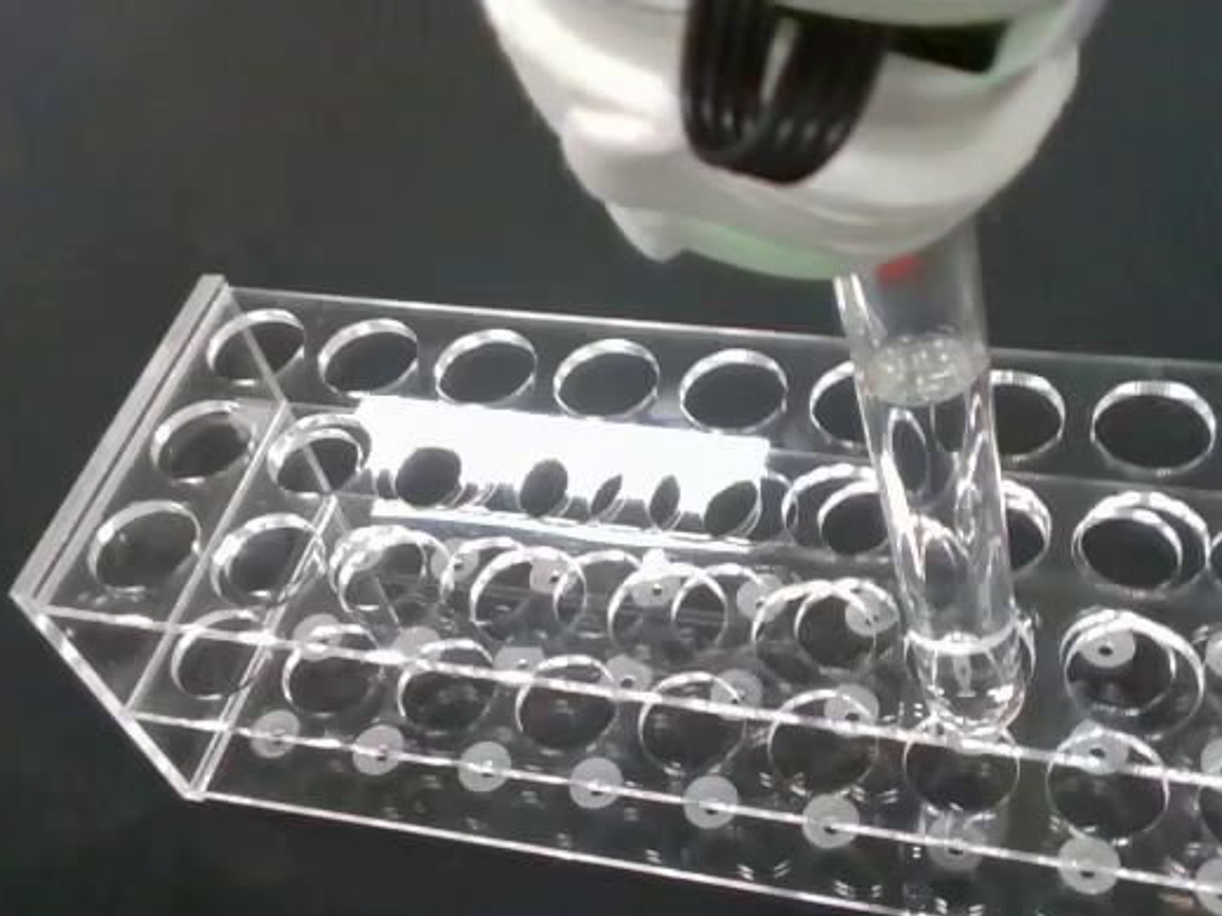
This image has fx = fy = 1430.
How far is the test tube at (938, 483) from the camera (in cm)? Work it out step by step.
True size: about 1.7 cm
Opposite edges: (879, 491), (1000, 476)
Size in the image = sqrt((1000 - 879)^2 + (491 - 476)^2) = 122 px
Distance from the camera = focal length * true size / size in the image = 1430 * 1.7 / 122 = 19.9 cm
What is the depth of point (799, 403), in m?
0.254
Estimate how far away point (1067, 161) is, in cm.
37.6
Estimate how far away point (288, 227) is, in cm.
40.2
